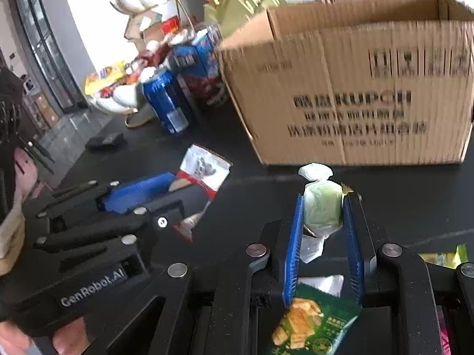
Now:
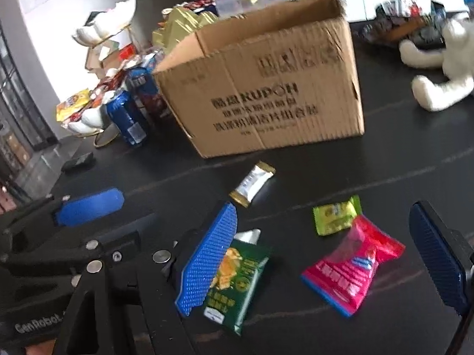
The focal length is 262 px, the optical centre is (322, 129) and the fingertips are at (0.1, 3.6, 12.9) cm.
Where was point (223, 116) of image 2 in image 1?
[304, 119]
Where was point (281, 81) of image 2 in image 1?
[394, 86]
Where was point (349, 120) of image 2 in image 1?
[455, 145]
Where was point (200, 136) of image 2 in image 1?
[264, 138]
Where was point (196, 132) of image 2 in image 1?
[260, 132]
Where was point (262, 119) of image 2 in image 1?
[354, 130]
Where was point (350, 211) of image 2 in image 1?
[456, 264]
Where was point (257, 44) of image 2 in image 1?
[377, 35]
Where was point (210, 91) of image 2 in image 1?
[295, 85]
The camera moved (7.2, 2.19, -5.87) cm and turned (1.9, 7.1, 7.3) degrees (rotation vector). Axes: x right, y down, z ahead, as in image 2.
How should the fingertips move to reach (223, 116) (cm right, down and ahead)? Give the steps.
In image 1: (304, 119)
Lens distortion: too large to triangulate
Estimated depth ≈ 30.2 cm
Right of the camera ≈ -12.0 cm
Down from the camera ≈ -1.5 cm
From the fingertips = (right, down, depth) - fingertips = (-12.0, -1.5, 30.2) - (0.1, 3.6, 12.9) = (-12.1, -5.1, 17.3) cm
Between the fingers? no
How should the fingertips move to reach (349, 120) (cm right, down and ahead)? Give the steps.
In image 1: (455, 145)
Lens distortion: too large to triangulate
Estimated depth ≈ 31.0 cm
Right of the camera = (x - centre x) * depth / focal length = (349 - 322) * 31.0 / 262 = 3.2 cm
Down from the camera = (y - centre y) * depth / focal length = (120 - 129) * 31.0 / 262 = -1.1 cm
From the fingertips = (right, down, depth) - fingertips = (3.2, -1.1, 31.0) - (0.1, 3.6, 12.9) = (3.1, -4.7, 18.1) cm
Between the fingers? no
